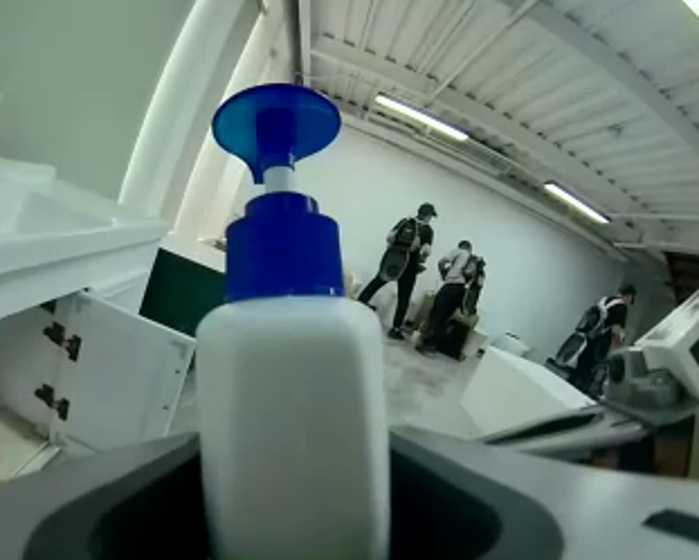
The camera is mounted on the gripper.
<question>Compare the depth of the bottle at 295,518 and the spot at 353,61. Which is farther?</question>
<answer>The spot at 353,61.</answer>
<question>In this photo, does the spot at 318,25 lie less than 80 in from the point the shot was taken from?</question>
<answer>No.</answer>
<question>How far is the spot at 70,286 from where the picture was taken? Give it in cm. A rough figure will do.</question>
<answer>54 cm.</answer>
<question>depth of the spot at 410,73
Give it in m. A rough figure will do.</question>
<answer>3.48 m.</answer>
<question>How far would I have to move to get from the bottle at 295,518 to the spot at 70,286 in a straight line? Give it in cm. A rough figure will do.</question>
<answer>71 cm.</answer>
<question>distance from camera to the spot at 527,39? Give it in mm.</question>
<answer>2242 mm.</answer>
